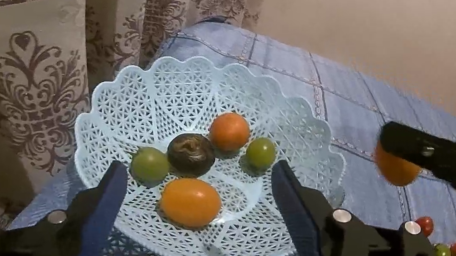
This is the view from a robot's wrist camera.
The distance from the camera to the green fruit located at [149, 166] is 19.8 centimeters.
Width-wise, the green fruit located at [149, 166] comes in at 3.1 centimeters.
